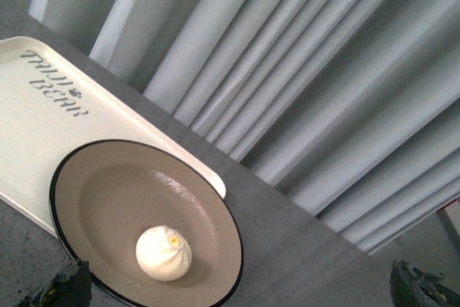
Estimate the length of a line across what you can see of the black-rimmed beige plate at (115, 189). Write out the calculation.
True size: about 21.8 cm
Opposite edges: (76, 149), (218, 305)
Apparent size = sqrt((218 - 76)^2 + (305 - 149)^2) = 211 px
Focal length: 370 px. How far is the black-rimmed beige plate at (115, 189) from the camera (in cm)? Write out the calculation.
Distance = focal length * true size / apparent size = 370 * 21.8 / 211 = 38.2 cm
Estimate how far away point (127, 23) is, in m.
0.54
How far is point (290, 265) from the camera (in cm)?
54.6
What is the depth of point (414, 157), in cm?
60.6
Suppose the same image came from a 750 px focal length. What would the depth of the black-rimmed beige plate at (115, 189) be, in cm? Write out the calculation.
Distance = focal length * true size / apparent size = 750 * 21.8 / 211 = 77.5 cm
